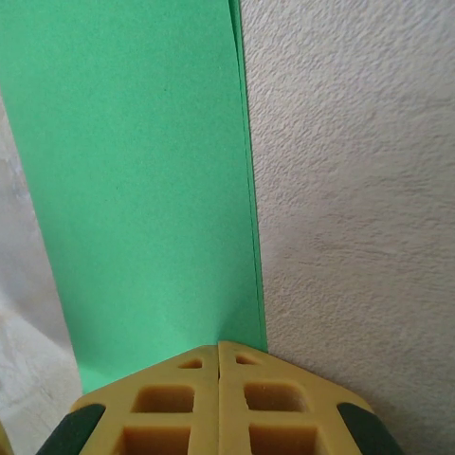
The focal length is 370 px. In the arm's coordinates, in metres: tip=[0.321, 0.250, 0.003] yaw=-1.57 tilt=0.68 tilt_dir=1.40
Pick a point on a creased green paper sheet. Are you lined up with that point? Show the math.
Creased green paper sheet: pixel (124, 90)
Going straight down, the gripper lands at: (223, 359)
Offset right in the picture ≈ -0.029 m
Offset up in the picture ≈ 0.064 m
Picture right, in the arm's axes = (cos(yaw), sin(yaw)) = (cos(-1.57), sin(-1.57)) = (0.001, -1.000)
Picture up, in the arm's axes = (-sin(yaw), cos(yaw)) = (1.000, 0.001)
Move = offset right × picture right + offset up × picture up = -0.029 × (0.001, -1.000) + 0.064 × (1.000, 0.001) = (0.064, 0.029) m
Goal = tip + move = (0.321, 0.250) + (0.064, 0.029) = (0.385, 0.279) m
Distance to move = √(0.064² + 0.029²) = 0.070 m
Lined up (within 0.02 m)? 0.070 ≥ 0.02, so no
